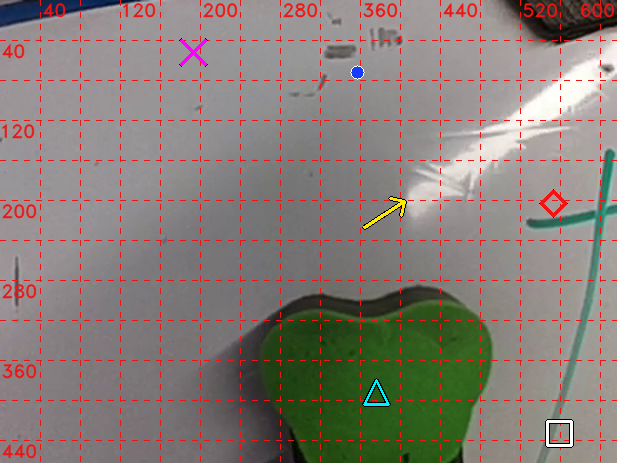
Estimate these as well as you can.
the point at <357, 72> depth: 107 mm.
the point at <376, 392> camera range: 88 mm.
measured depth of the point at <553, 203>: 104 mm.
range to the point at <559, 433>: 104 mm.
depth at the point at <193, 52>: 111 mm.
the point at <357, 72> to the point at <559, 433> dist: 86 mm.
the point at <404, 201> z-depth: 107 mm.
